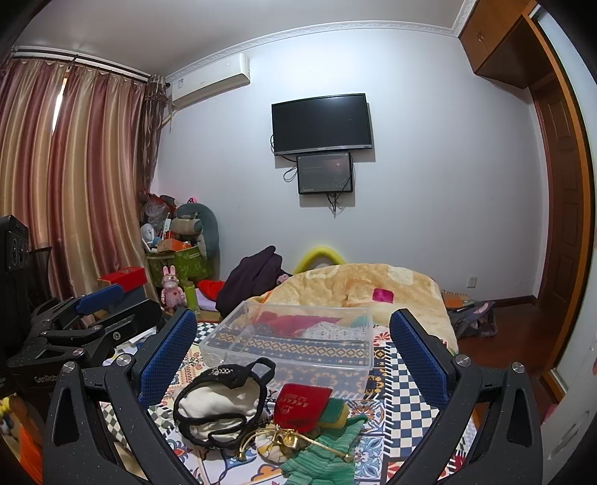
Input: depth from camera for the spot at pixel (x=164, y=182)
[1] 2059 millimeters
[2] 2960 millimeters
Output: [1] 2059 millimeters
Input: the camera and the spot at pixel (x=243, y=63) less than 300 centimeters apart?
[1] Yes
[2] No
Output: [1] Yes
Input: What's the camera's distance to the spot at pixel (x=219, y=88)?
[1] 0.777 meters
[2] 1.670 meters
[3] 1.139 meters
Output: [2] 1.670 meters
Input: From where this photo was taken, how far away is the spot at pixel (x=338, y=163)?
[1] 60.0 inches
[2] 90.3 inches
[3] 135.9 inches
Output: [1] 60.0 inches
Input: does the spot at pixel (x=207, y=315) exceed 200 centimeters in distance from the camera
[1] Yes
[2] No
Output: [2] No
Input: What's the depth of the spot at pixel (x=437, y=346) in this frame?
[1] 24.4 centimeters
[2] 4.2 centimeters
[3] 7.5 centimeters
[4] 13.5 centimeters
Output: [3] 7.5 centimeters
